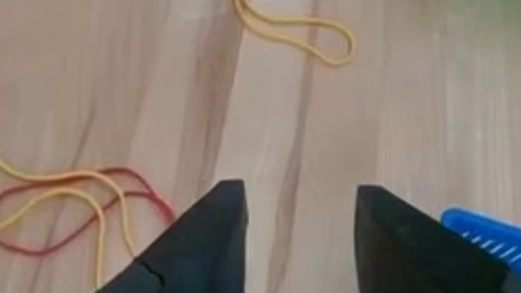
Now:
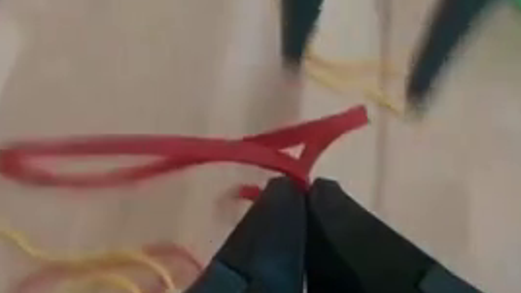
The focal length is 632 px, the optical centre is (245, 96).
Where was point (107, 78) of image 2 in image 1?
[72, 26]
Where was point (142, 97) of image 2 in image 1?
[102, 43]
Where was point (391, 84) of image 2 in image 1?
[319, 37]
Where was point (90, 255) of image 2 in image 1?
[57, 173]
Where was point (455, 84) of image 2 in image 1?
[376, 36]
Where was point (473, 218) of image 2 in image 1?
[380, 149]
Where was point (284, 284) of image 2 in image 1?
on the gripper
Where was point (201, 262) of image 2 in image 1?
[149, 181]
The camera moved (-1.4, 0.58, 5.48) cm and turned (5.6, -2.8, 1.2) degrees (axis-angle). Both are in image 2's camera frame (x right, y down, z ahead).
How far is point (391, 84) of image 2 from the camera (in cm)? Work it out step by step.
Match in image 1: (319, 37)
Lens distortion: small
Without the rotation = (319, 37) rotated by (-5.6, 2.8, -1.2) degrees = (350, 97)
Parallax in x = 350 - 391 = -41 px
Pixels from centre = 350 - 245 = 105 px
Depth = (focal length · move right - pixels from centre · move ahead) / parallax = (632 · (-1.4) - 105 · 5.48) / (-41) = (-884.8 - 575.4) / (-41) = -1460.2 / (-41) = 35.6 cm
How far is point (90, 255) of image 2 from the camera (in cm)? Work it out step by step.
Match in image 1: (57, 173)
Lens distortion: small
Without the rotation = (57, 173) rotated by (-5.6, 2.8, -1.2) degrees = (90, 239)
Parallax in y = 239 - 255 = -16 px
Pixels from centre = 239 - 96 = 143 px
Depth = (focal length · move down - pixels from centre · move ahead) / parallax = (632 · 0.58 - 143 · 5.48) / (-16) = (366.56 - 783.64) / (-16) = -417.08 / (-16) = 26.1 cm
